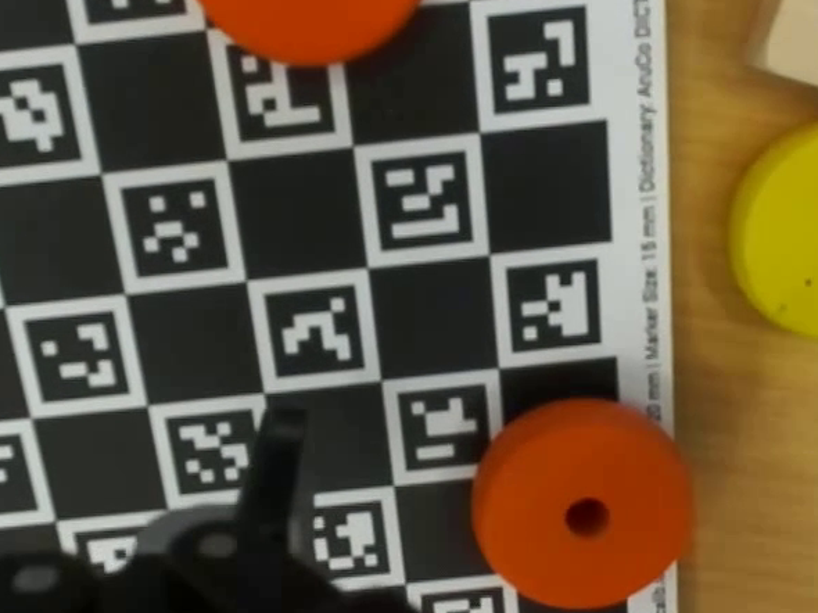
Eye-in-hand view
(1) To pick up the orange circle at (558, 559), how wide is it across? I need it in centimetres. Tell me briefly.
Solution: roughly 3.7 centimetres
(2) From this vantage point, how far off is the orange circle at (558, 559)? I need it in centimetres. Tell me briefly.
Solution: Roughly 17.2 centimetres from the viewpoint.
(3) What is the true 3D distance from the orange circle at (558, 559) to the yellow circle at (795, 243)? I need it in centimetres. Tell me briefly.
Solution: Roughly 6.5 centimetres in a straight line.
